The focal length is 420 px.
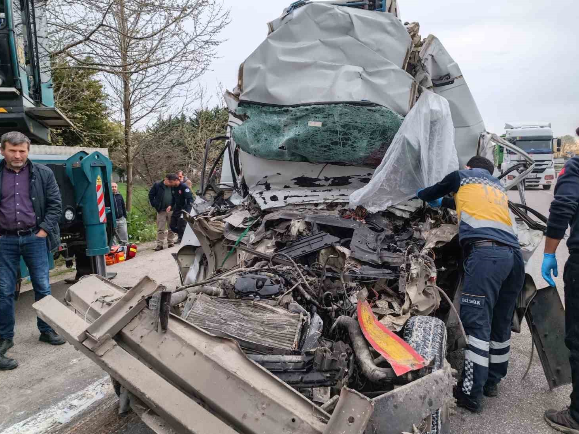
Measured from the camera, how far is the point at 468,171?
326cm

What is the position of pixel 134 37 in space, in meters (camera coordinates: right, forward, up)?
(-2.68, 7.24, 3.10)

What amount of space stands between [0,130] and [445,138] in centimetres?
508

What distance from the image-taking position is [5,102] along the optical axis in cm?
494

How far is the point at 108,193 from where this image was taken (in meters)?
5.51

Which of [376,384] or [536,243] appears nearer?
[376,384]

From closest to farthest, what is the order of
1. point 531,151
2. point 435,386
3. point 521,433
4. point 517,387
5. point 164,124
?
point 435,386 < point 521,433 < point 517,387 < point 164,124 < point 531,151

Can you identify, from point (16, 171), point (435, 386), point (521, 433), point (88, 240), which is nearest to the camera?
point (435, 386)

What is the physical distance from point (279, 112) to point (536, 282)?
4.60m

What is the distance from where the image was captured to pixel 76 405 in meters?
2.99

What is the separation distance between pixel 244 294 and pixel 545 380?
2.61m

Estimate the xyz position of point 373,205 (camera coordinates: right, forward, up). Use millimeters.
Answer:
(705, 3505, 97)

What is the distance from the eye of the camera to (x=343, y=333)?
243 cm

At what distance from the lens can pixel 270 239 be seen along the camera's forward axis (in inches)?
134

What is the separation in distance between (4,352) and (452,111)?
4.76 metres

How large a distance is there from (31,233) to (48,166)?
1176 millimetres

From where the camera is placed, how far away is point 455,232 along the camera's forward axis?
3.23 m

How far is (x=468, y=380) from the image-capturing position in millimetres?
2896

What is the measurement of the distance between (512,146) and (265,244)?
2460mm

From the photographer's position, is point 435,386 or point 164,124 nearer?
point 435,386

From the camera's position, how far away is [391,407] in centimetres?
178

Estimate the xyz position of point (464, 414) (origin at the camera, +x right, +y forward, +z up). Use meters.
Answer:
(1.22, 2.91, -1.38)

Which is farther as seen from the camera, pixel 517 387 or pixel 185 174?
pixel 185 174
